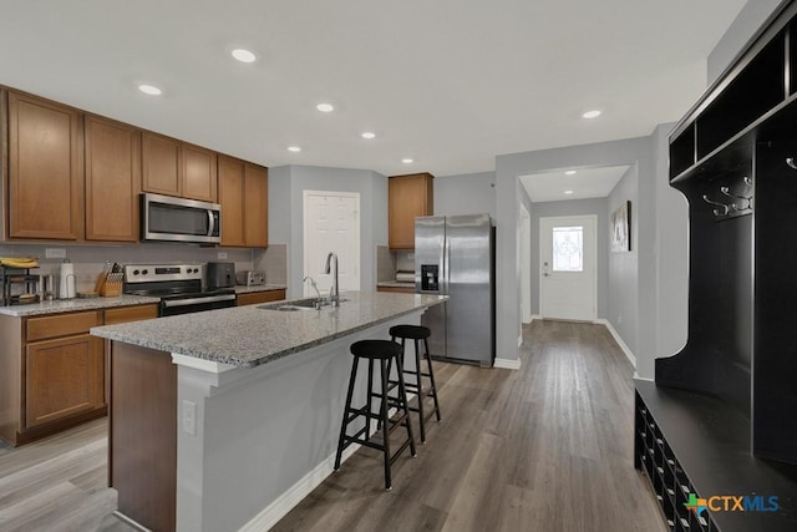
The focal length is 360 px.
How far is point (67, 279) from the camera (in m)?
2.963
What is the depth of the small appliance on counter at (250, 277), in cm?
464.8
